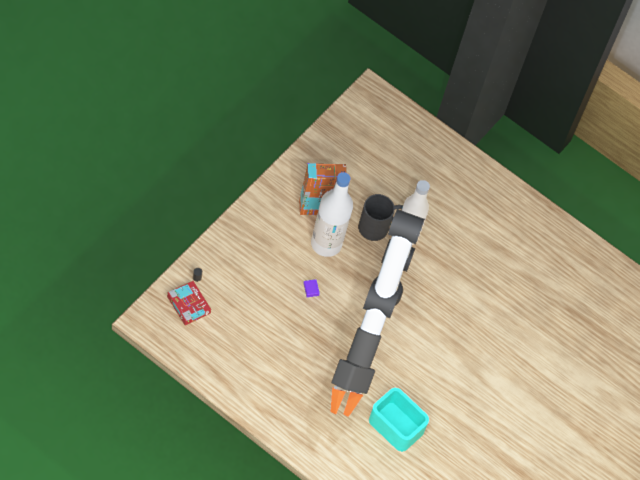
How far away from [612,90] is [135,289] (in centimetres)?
150.0

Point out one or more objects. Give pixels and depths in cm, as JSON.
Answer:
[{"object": "bottle", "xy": [333, 218], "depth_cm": 464.1}, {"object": "bin", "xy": [398, 419], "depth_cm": 460.6}]

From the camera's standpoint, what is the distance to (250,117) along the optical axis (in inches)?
235.82

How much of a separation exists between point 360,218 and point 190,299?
0.466 m

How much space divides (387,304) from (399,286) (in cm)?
42.5

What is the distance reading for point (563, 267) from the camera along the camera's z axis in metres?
4.867

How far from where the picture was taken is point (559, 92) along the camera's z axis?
5.852 metres

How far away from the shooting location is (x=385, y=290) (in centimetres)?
431.6

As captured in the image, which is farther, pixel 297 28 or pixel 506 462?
pixel 297 28

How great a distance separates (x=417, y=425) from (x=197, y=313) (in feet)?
1.872

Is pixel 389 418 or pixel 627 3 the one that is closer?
pixel 389 418

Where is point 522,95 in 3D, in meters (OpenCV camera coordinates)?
(0.604, -0.431, 5.979)

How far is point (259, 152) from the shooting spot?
593.3cm

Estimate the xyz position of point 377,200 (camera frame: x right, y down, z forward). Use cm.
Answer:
(13.8, -9.5, 480.8)

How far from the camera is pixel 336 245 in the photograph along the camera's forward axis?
187.31 inches

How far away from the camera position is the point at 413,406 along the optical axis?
179.44 inches

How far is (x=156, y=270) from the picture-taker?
569.4 centimetres
